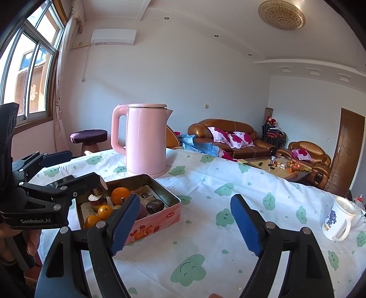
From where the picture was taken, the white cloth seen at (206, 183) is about 0.43 m away.
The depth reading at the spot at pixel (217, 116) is 3.11 m.
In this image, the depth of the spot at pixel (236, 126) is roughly 3.09 m.
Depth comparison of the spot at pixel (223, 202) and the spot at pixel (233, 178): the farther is the spot at pixel (233, 178).
